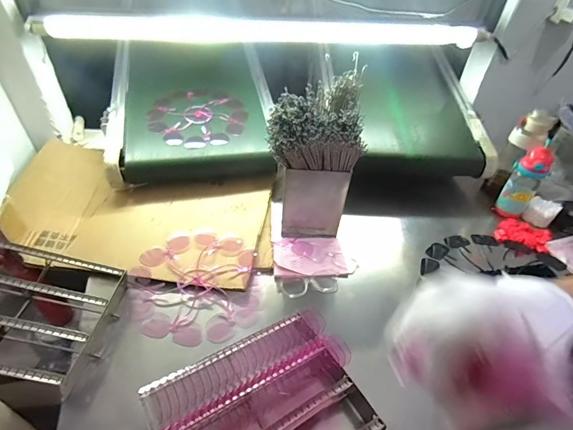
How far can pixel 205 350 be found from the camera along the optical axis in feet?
2.088

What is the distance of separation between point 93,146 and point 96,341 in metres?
0.662

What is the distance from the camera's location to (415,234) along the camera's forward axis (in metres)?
0.955

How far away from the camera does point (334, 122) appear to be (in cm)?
66.7

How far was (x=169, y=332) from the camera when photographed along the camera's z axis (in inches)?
26.08

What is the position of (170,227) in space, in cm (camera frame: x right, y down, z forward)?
(-29.4, 3.4, 88.1)

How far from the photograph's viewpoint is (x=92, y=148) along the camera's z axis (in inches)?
41.94

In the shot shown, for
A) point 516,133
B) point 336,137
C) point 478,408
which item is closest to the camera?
point 478,408

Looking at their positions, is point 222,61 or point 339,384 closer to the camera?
point 339,384

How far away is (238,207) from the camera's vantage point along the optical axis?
0.925 meters

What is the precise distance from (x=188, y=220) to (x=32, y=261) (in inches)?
13.48

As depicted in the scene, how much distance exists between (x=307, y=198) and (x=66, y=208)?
0.607 meters

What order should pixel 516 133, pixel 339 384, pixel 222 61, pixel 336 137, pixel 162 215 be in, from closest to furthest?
pixel 339 384 → pixel 336 137 → pixel 162 215 → pixel 516 133 → pixel 222 61

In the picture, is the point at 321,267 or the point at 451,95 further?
the point at 451,95

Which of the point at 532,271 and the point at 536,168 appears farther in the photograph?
the point at 536,168

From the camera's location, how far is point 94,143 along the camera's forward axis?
1077 millimetres

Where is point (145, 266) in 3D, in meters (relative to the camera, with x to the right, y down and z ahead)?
(-0.311, 0.116, 0.757)

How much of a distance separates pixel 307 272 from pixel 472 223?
529 mm

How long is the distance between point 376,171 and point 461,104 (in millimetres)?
430

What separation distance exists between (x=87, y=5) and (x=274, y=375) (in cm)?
188.0

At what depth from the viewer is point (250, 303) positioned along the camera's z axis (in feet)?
2.371

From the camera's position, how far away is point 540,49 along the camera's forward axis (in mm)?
1056

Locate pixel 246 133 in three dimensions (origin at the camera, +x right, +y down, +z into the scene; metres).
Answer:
(-0.119, -0.235, 1.038)
